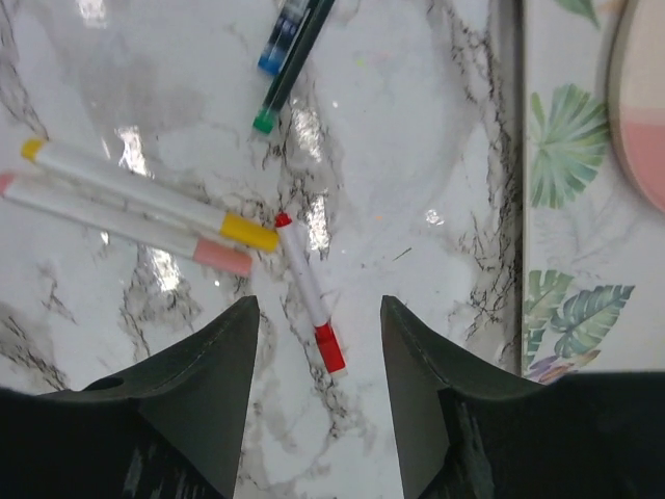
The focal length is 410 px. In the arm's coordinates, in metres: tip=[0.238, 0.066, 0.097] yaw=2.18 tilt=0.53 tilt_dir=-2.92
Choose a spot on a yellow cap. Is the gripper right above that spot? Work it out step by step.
Yellow cap: pixel (239, 229)
Spot straight below the gripper: (290, 231)
Offset right in the image ≈ -0.028 m
Offset up in the image ≈ 0.006 m
Image right, in the arm's axes = (cos(yaw), sin(yaw)) = (cos(2.18), sin(2.18)) = (-0.572, 0.820)
Image up, in the arm's axes = (-sin(yaw), cos(yaw)) = (-0.820, -0.572)
Move = offset right · image right + offset up · image up = -0.028 · (-0.572, 0.820) + 0.006 · (-0.820, -0.572) = (0.011, -0.026) m
Goal = tip + move = (0.238, 0.066) + (0.011, -0.026) = (0.249, 0.040) m
Distance to move = √(0.011² + (-0.026)²) = 0.028 m
Lined up (within 0.02 m)? 0.028 ≥ 0.02, so no
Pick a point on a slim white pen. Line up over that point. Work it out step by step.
Slim white pen: pixel (73, 163)
Spot straight below the gripper: (290, 231)
Offset right in the image ≈ -0.102 m
Offset up in the image ≈ 0.043 m
Image right, in the arm's axes = (cos(yaw), sin(yaw)) = (cos(2.18), sin(2.18)) = (-0.572, 0.820)
Image up, in the arm's axes = (-sin(yaw), cos(yaw)) = (-0.820, -0.572)
Move = offset right · image right + offset up · image up = -0.102 · (-0.572, 0.820) + 0.043 · (-0.820, -0.572) = (0.023, -0.108) m
Goal = tip + move = (0.238, 0.066) + (0.023, -0.108) = (0.261, -0.042) m
Distance to move = √(0.023² + (-0.108)²) = 0.110 m
Lined up already (within 0.02 m)? 0.110 ≥ 0.02, so no
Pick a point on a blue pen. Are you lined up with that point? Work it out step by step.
Blue pen: pixel (292, 21)
Spot straight below the gripper: (290, 231)
Offset right in the image ≈ 0.005 m
Offset up in the image ≈ 0.102 m
Image right, in the arm's axes = (cos(yaw), sin(yaw)) = (cos(2.18), sin(2.18)) = (-0.572, 0.820)
Image up, in the arm's axes = (-sin(yaw), cos(yaw)) = (-0.820, -0.572)
Move = offset right · image right + offset up · image up = 0.005 · (-0.572, 0.820) + 0.102 · (-0.820, -0.572) = (-0.086, -0.054) m
Goal = tip + move = (0.238, 0.066) + (-0.086, -0.054) = (0.152, 0.012) m
Distance to move = √((-0.086)² + (-0.054)²) = 0.102 m
Lined up (within 0.02 m)? 0.102 ≥ 0.02, so no
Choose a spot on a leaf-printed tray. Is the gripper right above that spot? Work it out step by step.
Leaf-printed tray: pixel (594, 265)
Spot straight below the gripper: (290, 231)
Offset right in the image ≈ 0.202 m
Offset up in the image ≈ -0.040 m
Image right, in the arm's axes = (cos(yaw), sin(yaw)) = (cos(2.18), sin(2.18)) = (-0.572, 0.820)
Image up, in the arm's axes = (-sin(yaw), cos(yaw)) = (-0.820, -0.572)
Move = offset right · image right + offset up · image up = 0.202 · (-0.572, 0.820) + (-0.040) · (-0.820, -0.572) = (-0.083, 0.189) m
Goal = tip + move = (0.238, 0.066) + (-0.083, 0.189) = (0.155, 0.255) m
Distance to move = √((-0.083)² + 0.189²) = 0.206 m
Lined up (within 0.02 m)? 0.206 ≥ 0.02, so no
